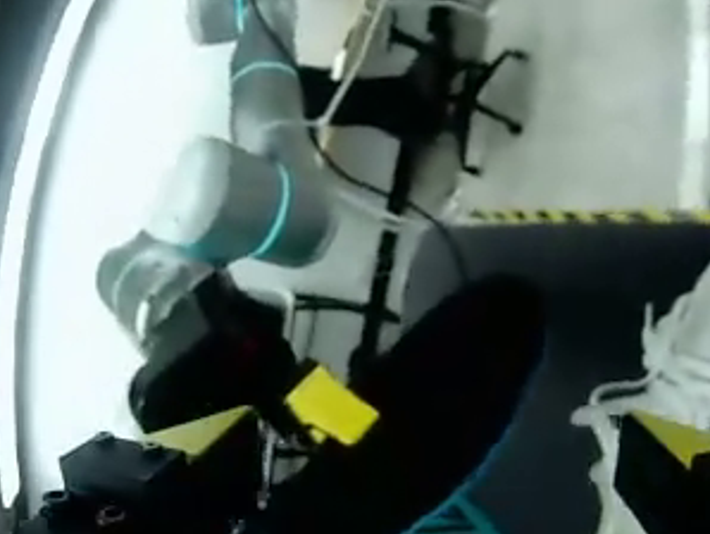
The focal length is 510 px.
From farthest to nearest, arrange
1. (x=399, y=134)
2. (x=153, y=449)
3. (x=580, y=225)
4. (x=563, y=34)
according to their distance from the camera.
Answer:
(x=399, y=134), (x=563, y=34), (x=580, y=225), (x=153, y=449)

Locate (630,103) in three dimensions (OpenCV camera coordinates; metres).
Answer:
(0.906, -0.542, 1.432)

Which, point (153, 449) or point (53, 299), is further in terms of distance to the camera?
point (53, 299)

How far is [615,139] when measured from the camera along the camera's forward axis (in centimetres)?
149.2

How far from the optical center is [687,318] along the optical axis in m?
0.297

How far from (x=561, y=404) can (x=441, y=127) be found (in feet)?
6.116

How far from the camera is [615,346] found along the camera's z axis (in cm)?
43.8

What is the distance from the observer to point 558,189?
178.3 cm

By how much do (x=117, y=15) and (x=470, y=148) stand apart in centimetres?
250.4

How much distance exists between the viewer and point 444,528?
0.560 m

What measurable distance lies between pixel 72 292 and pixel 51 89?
1272 millimetres

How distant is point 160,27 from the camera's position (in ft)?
9.534

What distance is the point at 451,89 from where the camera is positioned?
7.997ft

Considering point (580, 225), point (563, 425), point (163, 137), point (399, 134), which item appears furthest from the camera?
point (163, 137)

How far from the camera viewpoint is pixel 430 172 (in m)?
3.070

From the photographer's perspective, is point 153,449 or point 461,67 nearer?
point 153,449

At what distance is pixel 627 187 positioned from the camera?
141.1 cm

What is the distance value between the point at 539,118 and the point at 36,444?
3829 mm

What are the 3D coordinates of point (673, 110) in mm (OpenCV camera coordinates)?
(944, -464, 1239)

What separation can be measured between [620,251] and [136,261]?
17.97 inches

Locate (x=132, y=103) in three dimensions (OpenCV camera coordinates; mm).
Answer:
(-1481, -1007, 2925)

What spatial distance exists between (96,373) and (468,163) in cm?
270.7

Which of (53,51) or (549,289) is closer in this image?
(549,289)
